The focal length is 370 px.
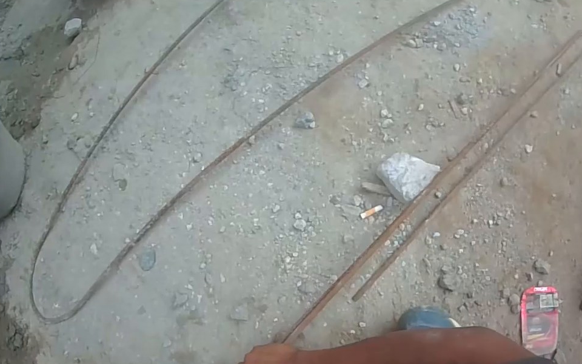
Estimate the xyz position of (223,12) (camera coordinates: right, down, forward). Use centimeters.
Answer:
(-14.8, -32.6, 66.5)

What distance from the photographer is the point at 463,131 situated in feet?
1.91

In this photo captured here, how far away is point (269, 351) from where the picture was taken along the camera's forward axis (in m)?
0.46

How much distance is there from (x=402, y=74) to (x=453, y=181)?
0.21m

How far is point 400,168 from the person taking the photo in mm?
543

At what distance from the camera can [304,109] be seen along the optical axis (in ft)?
2.05

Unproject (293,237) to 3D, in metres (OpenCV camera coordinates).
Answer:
(0.004, 0.085, 0.575)

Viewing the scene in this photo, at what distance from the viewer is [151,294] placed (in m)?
0.55

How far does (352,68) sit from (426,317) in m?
0.43

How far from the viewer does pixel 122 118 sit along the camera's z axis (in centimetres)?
61.7

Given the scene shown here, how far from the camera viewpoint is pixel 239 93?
0.63m

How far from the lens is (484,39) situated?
0.63 metres

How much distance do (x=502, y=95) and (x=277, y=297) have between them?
532 millimetres

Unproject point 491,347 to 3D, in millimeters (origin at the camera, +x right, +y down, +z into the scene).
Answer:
(176, 148, 275)

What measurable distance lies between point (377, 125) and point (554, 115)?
35.4 centimetres

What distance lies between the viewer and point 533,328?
50.4cm

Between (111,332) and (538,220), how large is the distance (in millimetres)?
764
